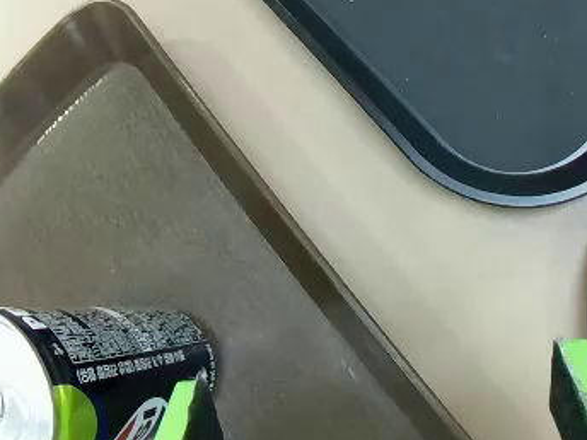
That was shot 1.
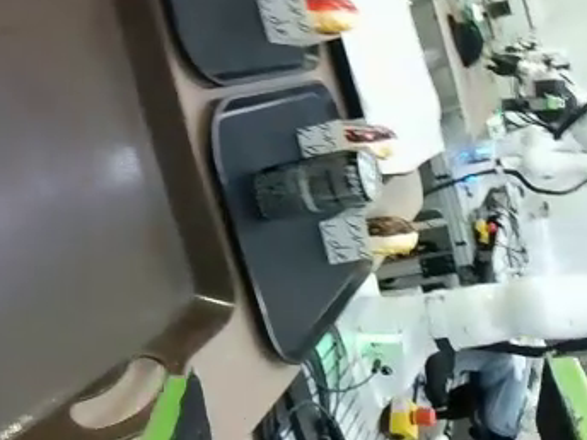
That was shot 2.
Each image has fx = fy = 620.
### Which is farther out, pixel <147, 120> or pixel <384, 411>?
pixel <384, 411>

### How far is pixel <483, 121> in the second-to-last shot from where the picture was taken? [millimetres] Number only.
235

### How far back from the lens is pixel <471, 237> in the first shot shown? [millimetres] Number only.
236

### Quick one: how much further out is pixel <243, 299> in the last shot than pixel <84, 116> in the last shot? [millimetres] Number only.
139

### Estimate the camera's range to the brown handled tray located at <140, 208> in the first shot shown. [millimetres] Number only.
270

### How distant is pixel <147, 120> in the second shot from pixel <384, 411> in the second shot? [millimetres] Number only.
936

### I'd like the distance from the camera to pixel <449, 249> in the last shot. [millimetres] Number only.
2882

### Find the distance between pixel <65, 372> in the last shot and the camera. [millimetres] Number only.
341

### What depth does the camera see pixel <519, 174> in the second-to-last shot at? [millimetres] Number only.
230

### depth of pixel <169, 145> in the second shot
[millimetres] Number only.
461

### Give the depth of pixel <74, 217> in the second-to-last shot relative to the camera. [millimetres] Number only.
279

